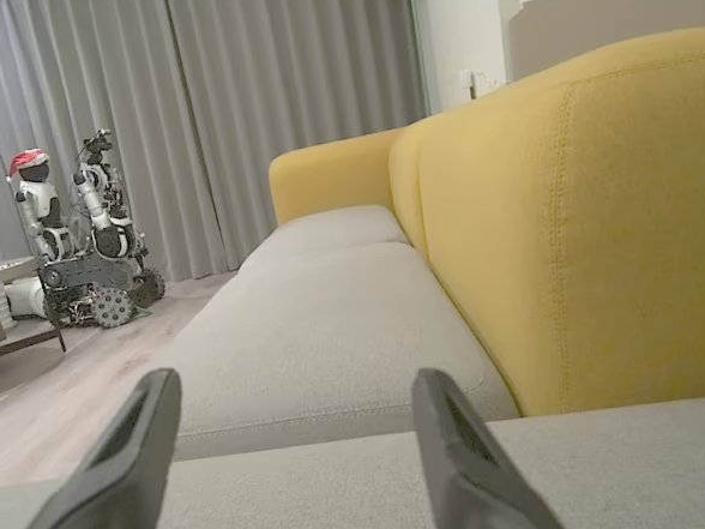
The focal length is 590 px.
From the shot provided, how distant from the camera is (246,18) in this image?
12.101 ft

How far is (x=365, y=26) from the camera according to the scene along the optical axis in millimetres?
3692

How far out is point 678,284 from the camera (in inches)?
23.80

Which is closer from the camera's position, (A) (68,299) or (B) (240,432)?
(B) (240,432)

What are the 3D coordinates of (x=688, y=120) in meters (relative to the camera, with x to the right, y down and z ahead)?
(0.304, -0.128, 0.586)

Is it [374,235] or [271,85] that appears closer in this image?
[374,235]

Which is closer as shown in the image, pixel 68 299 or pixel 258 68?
pixel 68 299

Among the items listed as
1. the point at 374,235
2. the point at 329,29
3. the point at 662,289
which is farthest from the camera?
the point at 329,29

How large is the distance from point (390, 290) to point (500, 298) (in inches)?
14.79

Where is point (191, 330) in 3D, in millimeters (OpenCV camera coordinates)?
(-317, 129, 1137)

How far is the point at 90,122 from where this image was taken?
3770mm

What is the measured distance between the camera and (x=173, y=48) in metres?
3.710

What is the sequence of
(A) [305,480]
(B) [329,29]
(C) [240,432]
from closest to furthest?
(A) [305,480], (C) [240,432], (B) [329,29]

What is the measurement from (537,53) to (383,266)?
716 mm

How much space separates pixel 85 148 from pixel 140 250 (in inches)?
23.27

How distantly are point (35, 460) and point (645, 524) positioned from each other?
1.546 metres

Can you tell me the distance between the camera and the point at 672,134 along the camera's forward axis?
1.927 ft

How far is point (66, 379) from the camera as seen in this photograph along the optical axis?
6.951 ft

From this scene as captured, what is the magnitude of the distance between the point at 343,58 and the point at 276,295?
280.1cm

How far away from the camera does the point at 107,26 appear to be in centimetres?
369.1

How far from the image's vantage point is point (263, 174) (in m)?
3.819

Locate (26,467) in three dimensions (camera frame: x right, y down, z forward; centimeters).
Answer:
(-84.8, 52.5, 141.7)

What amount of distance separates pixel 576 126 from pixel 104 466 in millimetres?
607
